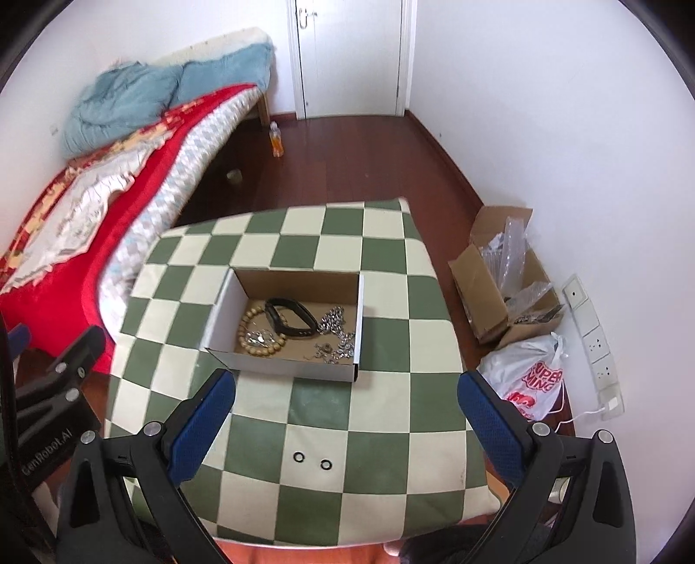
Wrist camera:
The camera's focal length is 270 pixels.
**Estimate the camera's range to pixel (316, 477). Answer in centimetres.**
26.7 cm

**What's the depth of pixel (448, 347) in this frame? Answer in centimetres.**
35.8 cm

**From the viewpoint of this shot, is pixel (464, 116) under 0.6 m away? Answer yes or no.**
no

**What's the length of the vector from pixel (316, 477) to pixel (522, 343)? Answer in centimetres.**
68.3 cm

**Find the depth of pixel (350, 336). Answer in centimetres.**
37.0 cm

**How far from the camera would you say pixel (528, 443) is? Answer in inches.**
2.2 in

